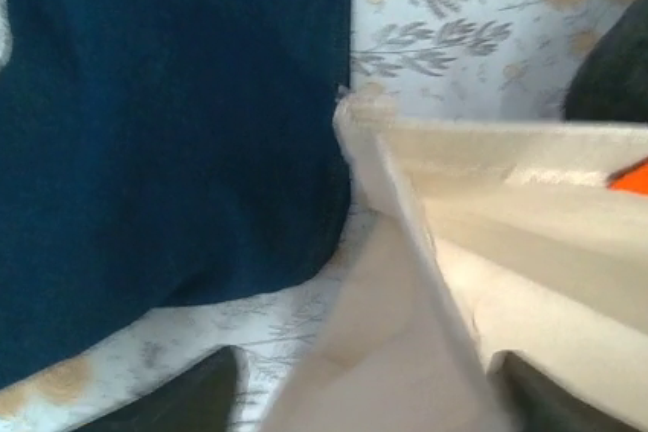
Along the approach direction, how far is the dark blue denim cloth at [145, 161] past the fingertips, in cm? Looks like 15.3 cm.
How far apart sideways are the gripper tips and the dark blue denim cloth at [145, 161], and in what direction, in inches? Just about 4.3 in left.
